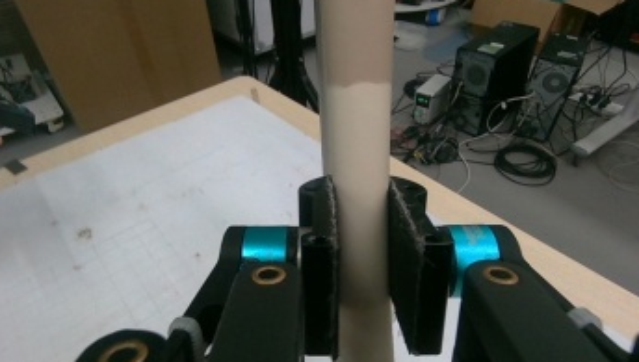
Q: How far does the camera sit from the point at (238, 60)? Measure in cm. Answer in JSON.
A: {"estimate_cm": 240.2}
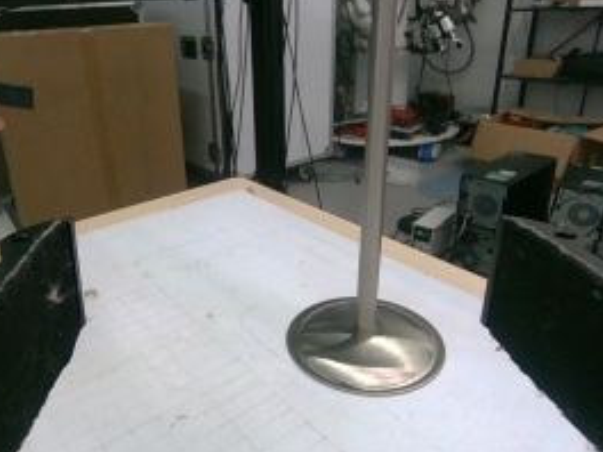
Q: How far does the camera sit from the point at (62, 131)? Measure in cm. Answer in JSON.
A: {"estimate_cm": 186.4}
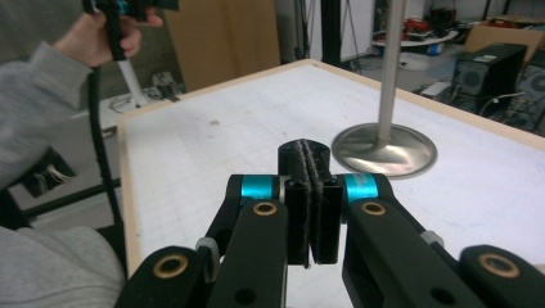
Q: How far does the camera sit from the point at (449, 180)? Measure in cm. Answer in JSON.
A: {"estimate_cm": 34.6}
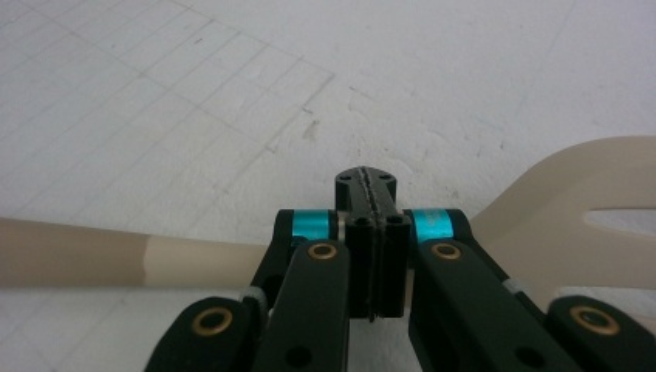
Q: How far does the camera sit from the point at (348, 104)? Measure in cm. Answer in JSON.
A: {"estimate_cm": 14.3}
